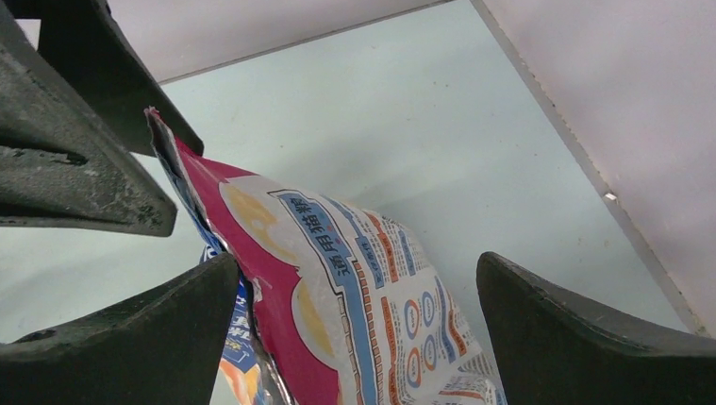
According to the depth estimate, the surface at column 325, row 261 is 0.19 metres from the camera.
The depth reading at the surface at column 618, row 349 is 0.07 metres.
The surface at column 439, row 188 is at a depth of 0.49 metres.
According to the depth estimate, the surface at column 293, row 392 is 0.15 metres from the camera.
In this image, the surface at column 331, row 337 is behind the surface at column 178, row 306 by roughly 0.07 metres.
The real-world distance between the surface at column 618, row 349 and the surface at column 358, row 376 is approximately 0.13 metres.
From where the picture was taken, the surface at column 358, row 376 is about 0.18 metres away.
